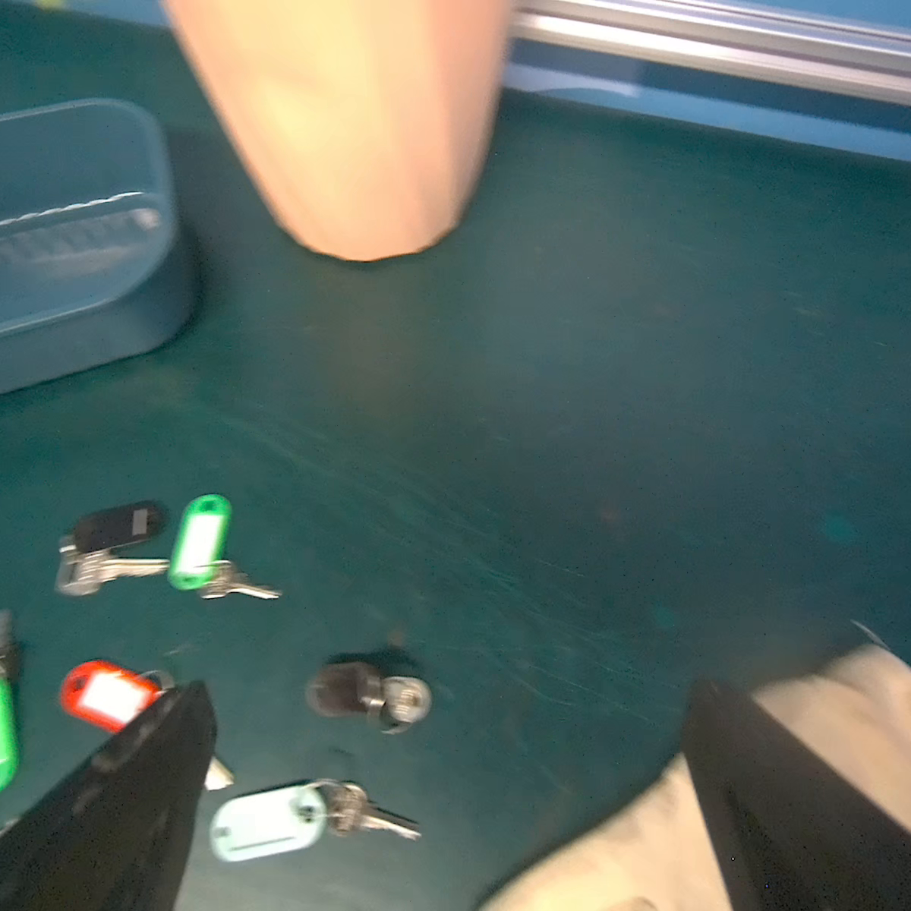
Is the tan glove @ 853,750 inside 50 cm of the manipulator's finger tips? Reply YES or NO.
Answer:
YES.
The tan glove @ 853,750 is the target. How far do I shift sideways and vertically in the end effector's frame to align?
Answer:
19.5 cm to the right / 14.4 cm down.
